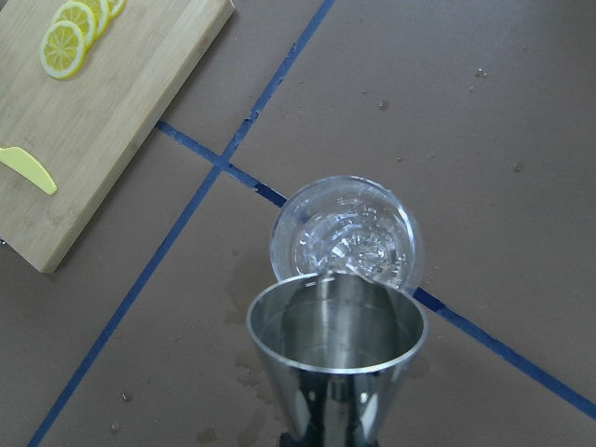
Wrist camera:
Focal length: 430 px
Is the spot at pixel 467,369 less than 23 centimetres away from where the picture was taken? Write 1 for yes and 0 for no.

0

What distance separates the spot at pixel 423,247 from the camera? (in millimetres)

369 millimetres

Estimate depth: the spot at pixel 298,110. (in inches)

16.2 inches

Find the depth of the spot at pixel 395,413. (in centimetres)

35.5 centimetres

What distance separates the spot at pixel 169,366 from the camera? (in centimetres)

40.1 centimetres

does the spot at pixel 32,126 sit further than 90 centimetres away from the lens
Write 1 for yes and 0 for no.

0

